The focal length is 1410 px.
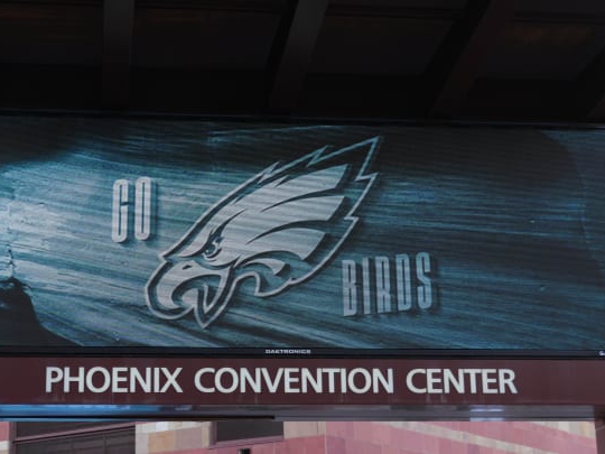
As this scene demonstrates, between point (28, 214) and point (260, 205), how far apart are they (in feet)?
7.97

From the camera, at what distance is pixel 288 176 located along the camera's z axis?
1505 cm

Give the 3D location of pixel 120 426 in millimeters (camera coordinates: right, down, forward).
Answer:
(-4486, 4915, 34639)

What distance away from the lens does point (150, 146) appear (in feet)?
49.2

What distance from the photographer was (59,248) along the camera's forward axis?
14.6 metres

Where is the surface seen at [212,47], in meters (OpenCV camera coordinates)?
(-0.97, -1.93, 15.20)

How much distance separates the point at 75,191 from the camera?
1475cm

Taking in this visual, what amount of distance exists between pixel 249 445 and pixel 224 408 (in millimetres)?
18759

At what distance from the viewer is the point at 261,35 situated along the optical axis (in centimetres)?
1500

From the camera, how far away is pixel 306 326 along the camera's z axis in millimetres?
14522

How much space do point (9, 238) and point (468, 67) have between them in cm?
512

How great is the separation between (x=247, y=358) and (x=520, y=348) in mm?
2843

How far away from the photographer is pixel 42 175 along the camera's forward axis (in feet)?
48.5

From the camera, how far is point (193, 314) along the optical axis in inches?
569

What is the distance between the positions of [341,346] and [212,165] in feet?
7.80

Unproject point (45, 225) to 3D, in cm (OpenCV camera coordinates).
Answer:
(-268, -1, 1462)

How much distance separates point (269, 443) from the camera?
32.7m

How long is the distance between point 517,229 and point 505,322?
1048 millimetres
